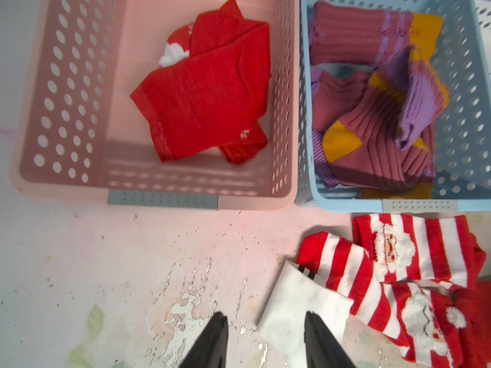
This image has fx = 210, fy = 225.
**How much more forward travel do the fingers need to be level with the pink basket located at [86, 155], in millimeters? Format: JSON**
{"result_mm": 141}

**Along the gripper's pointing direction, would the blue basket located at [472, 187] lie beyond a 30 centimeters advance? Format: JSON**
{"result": false}

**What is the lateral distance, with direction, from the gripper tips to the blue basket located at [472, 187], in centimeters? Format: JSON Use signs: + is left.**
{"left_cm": -23.4}

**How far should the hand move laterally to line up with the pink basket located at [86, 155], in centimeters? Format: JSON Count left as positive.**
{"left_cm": 18.2}

